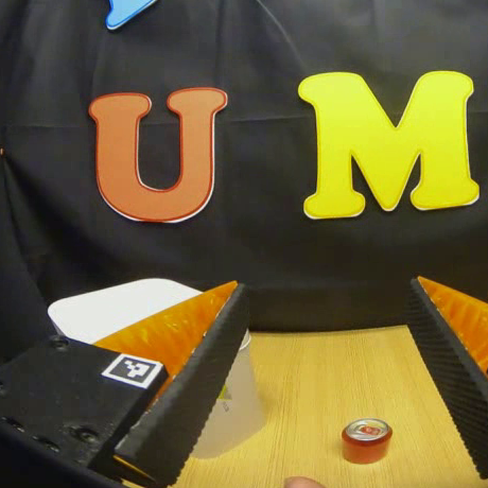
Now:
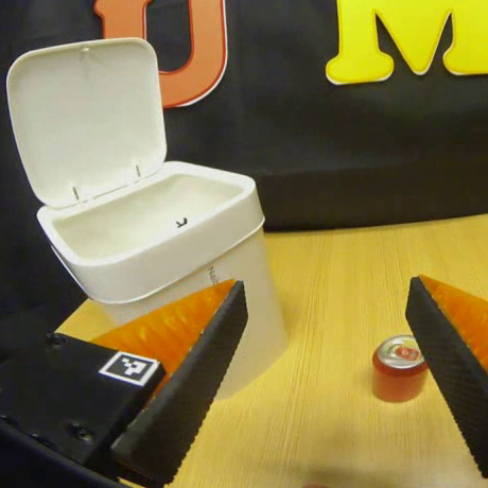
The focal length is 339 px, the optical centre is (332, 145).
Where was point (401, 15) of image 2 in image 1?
[375, 156]
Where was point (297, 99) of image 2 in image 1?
[277, 225]
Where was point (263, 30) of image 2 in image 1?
[248, 160]
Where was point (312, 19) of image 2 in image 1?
[293, 153]
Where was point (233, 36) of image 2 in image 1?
[221, 164]
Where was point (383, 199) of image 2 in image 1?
[351, 312]
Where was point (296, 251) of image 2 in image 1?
[273, 350]
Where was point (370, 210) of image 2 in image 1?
[339, 321]
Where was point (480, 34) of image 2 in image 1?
[445, 172]
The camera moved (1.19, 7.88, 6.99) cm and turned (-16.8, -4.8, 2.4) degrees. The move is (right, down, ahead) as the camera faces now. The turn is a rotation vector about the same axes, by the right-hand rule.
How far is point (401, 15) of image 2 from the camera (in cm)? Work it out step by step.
In image 1: (375, 156)
Lens distortion: too large to triangulate
Depth by eye ≈ 52.0 cm
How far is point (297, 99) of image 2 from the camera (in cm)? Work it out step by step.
In image 1: (277, 225)
Lens distortion: too large to triangulate
Depth by eye ≈ 57.1 cm
